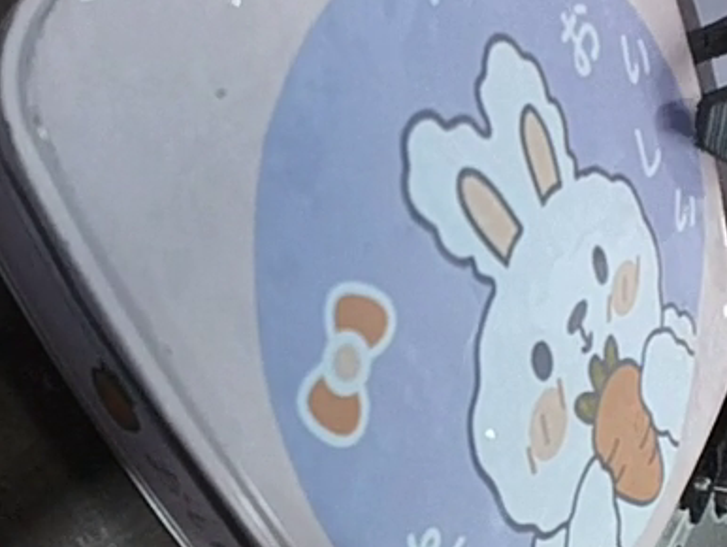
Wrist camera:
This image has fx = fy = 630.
Which is the more faraway one, pixel (296, 497) or pixel (549, 29)?
Answer:
pixel (549, 29)
How far is pixel (198, 442) from pixel (400, 517)?
Answer:
about 3.9 cm
Looking at this photo, is pixel (51, 23) or pixel (385, 402) farther from where the picture was taken?
Answer:
pixel (385, 402)
